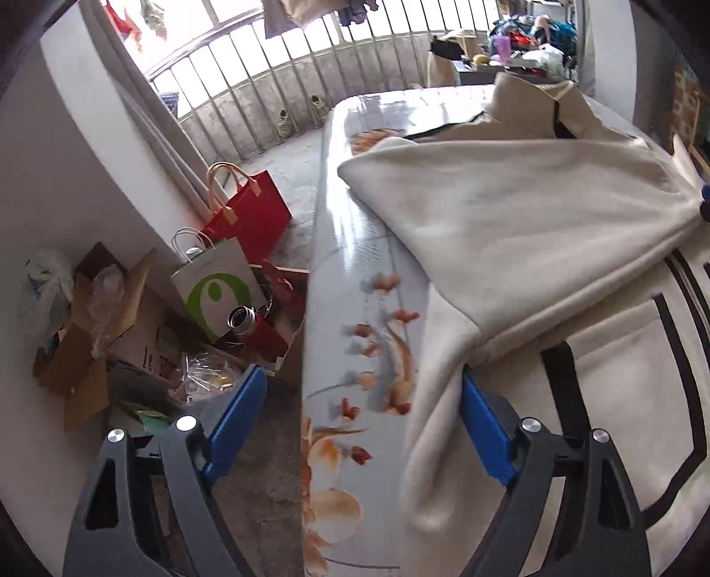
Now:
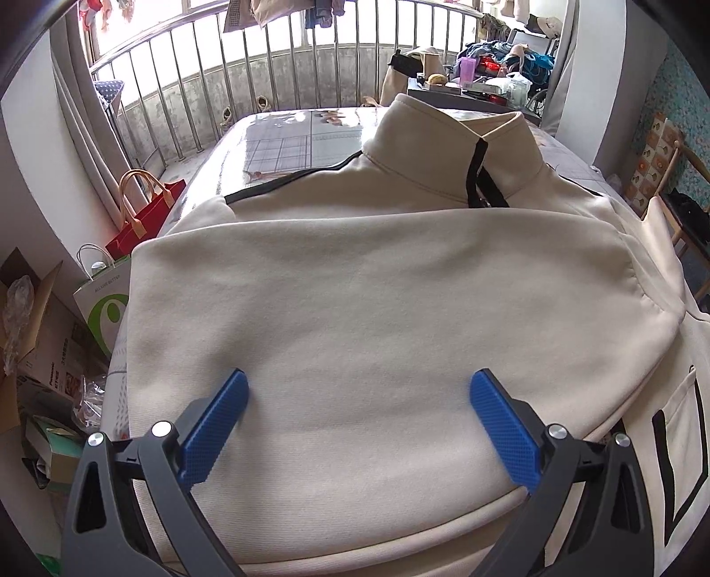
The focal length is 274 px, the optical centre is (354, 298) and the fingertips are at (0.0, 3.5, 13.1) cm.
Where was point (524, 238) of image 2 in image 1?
[596, 157]
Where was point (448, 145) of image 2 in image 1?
[537, 105]
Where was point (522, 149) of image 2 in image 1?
[580, 107]
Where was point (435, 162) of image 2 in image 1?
[533, 116]
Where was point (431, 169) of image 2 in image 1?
[531, 120]
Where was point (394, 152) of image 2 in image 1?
[505, 110]
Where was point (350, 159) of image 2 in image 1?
[477, 116]
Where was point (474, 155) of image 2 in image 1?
[554, 111]
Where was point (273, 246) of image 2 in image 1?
[467, 154]
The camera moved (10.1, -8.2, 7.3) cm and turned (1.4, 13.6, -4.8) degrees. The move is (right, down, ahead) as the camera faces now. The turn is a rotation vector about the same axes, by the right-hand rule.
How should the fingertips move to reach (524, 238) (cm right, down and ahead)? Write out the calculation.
Same point in image 1: (596, 157)
Lens distortion: too large to triangulate
Depth by eye ≈ 15.1 cm
Right of the camera ≈ 11.2 cm
Down from the camera ≈ -4.0 cm
Offset = (right, down, depth) − fingertips = (11.2, -4.0, 15.1) − (0.0, 3.5, 13.1) = (11.2, -7.5, 2.0) cm
Between the fingers? no
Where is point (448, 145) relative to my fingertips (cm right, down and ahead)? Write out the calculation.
Same point in image 1: (537, 105)
Lens distortion: too large to triangulate
Depth by eye ≈ 16.9 cm
Right of the camera ≈ 6.9 cm
Down from the camera ≈ -11.2 cm
Offset = (right, down, depth) − fingertips = (6.9, -11.2, 16.9) − (0.0, 3.5, 13.1) = (6.9, -14.7, 3.8) cm
Between the fingers? no
